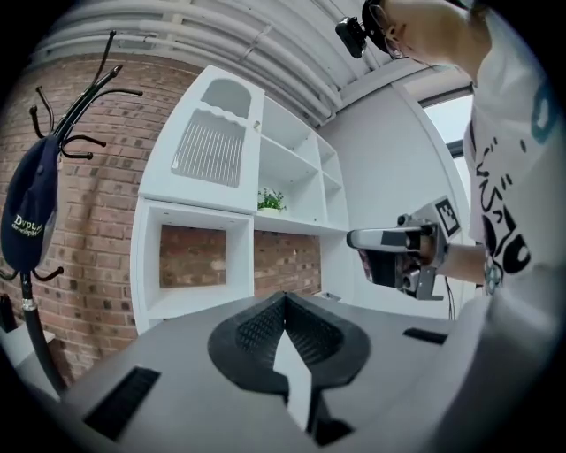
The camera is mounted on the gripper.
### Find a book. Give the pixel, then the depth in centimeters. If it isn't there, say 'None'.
None

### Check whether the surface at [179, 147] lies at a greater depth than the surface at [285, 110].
no

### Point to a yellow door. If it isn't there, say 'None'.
None

